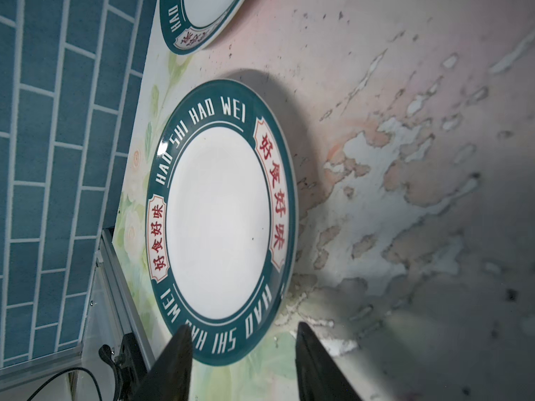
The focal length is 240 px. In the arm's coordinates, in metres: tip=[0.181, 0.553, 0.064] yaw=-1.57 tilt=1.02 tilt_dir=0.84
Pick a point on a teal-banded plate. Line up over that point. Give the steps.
Teal-banded plate: pixel (223, 191)
Where the gripper would land: (303, 311)
Error right in the image: about -0.064 m
Error up in the image: about 0.066 m
Image right, in the arm's axes = (cos(yaw), sin(yaw)) = (cos(-1.57), sin(-1.57)) = (0.001, -1.000)
Image up, in the arm's axes = (-sin(yaw), cos(yaw)) = (1.000, 0.001)
Move = error right * image right + error up * image up = -0.064 * (0.001, -1.000) + 0.066 * (1.000, 0.001) = (0.066, 0.064) m
New position = tip + move = (0.181, 0.553) + (0.066, 0.064) = (0.247, 0.617) m
Length of the move = sqrt(0.066^2 + 0.064^2) = 0.092 m
Lined up already (within 0.02 m)? 0.092 >= 0.02, so no
